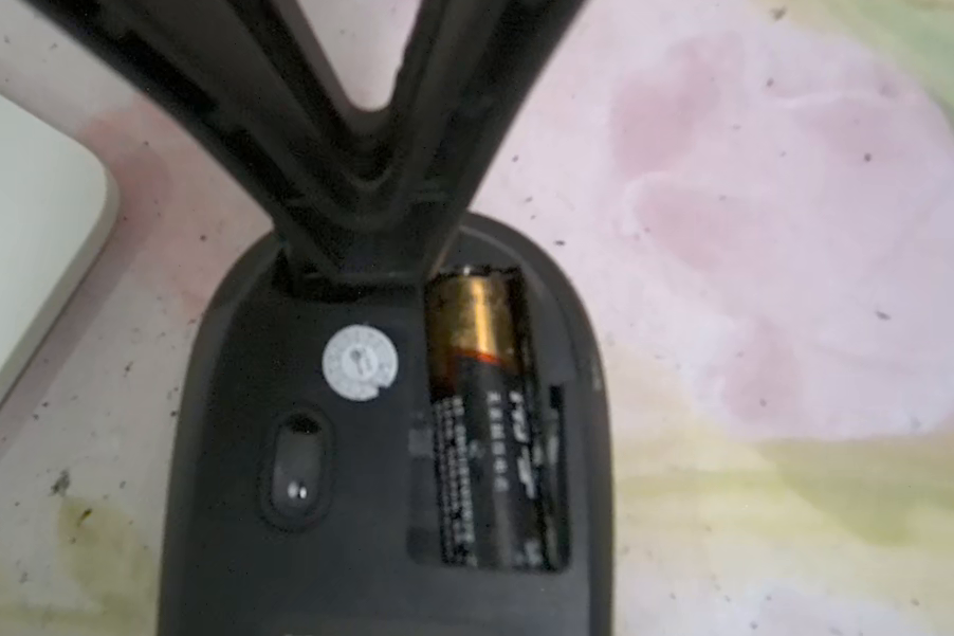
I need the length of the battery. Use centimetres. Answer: 3.7 centimetres
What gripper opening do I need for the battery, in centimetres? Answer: 1.3 centimetres
